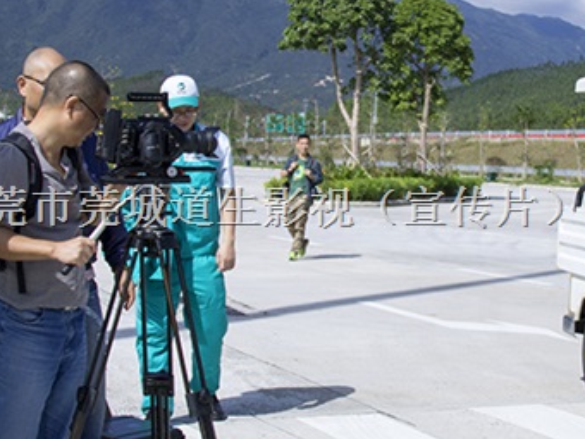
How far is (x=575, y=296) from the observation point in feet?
26.4

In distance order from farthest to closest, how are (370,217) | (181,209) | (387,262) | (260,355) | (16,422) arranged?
(370,217) → (387,262) → (260,355) → (181,209) → (16,422)

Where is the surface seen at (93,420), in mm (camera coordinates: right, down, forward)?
(-878, 894, 5268)

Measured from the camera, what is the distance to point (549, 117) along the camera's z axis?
2637 inches

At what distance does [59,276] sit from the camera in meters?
4.52

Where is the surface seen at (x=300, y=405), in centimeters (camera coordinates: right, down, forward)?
(5, 124, 780)

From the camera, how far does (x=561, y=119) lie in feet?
211

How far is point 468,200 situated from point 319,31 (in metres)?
7.86

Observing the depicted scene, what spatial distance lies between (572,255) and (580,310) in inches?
15.6

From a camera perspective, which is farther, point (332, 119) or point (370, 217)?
point (332, 119)

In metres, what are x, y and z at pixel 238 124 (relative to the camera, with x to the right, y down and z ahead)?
(-3.13, -5.52, 68.33)

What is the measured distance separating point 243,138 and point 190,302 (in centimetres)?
6264

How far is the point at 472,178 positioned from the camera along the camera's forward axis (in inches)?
1608

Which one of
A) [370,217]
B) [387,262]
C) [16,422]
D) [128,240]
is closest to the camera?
[16,422]

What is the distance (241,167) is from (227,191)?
52447mm

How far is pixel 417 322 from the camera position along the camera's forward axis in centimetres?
1138

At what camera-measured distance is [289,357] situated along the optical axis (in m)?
9.53

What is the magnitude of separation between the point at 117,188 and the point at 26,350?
31.0 inches

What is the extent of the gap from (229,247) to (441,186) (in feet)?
91.7

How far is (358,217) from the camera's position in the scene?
89.7 ft

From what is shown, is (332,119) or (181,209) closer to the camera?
(181,209)

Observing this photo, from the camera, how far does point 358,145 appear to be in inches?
1540

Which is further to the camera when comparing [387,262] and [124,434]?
[387,262]
